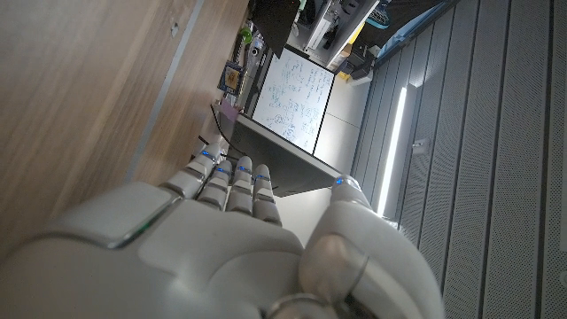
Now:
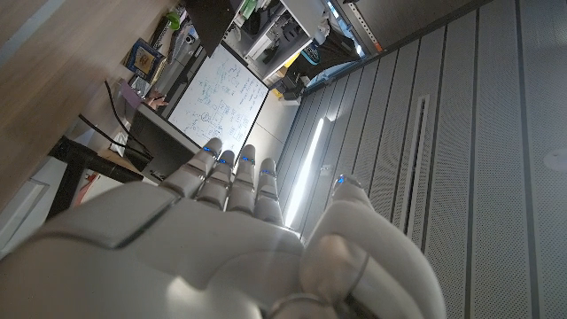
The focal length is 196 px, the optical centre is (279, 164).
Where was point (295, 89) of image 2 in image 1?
[364, 65]
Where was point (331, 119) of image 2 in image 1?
[417, 84]
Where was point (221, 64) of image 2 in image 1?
[285, 64]
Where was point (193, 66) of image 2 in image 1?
[261, 76]
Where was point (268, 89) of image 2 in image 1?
[334, 74]
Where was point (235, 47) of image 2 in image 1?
[294, 43]
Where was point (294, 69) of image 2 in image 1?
[360, 43]
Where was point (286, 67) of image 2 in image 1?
[351, 44]
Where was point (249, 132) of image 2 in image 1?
[321, 124]
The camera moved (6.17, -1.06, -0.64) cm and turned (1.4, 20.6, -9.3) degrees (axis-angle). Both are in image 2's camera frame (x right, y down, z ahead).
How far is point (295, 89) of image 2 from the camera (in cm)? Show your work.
In image 1: (364, 65)
Lens distortion: small, but non-square pixels can throw off triangulation
Estimated depth ≈ 238.1 cm
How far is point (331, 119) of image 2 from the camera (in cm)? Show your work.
In image 1: (417, 84)
Lens distortion: small, but non-square pixels can throw off triangulation
Estimated depth ≈ 219.7 cm
